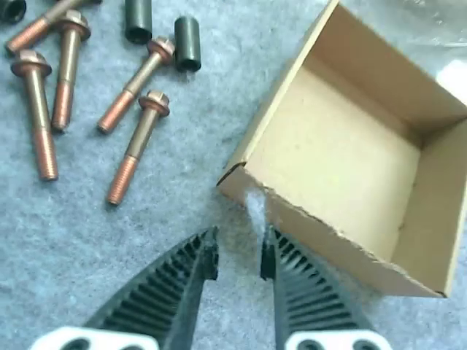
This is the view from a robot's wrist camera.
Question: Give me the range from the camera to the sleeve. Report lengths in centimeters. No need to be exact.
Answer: 22

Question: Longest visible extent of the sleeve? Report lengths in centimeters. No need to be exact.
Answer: 4

